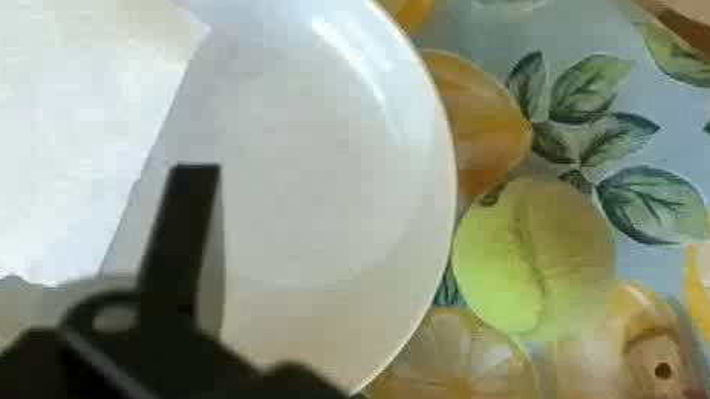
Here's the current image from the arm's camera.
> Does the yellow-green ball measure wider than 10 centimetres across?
no
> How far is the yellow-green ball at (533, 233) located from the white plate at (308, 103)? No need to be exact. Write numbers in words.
twelve centimetres
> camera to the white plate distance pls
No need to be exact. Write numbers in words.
forty-nine centimetres
